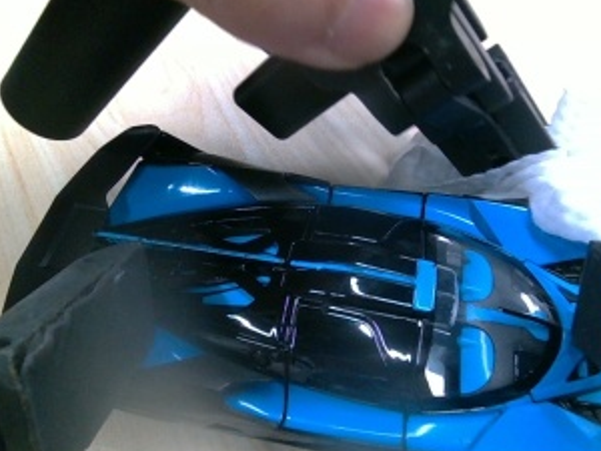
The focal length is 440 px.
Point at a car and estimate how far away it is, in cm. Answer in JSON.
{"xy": [361, 311], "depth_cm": 8.8}
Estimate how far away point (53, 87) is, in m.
0.11
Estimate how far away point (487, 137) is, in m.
0.10
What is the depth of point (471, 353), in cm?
9.2
